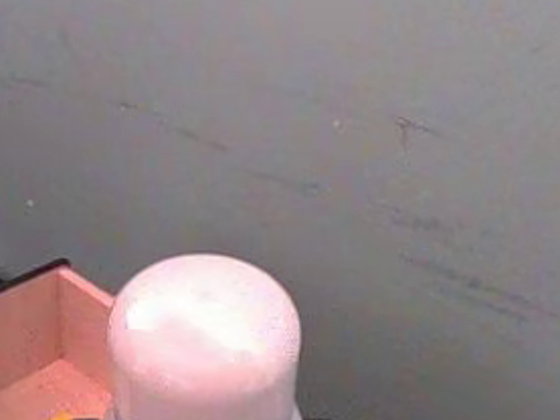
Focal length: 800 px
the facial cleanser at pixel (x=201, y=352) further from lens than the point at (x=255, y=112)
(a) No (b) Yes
a
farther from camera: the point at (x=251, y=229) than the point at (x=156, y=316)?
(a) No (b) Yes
b
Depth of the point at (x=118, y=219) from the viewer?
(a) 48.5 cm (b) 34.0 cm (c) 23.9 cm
a
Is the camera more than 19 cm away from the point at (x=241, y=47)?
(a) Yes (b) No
a
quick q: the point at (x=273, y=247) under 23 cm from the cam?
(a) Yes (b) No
b
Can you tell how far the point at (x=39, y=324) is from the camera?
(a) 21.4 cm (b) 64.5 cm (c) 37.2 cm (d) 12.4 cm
c
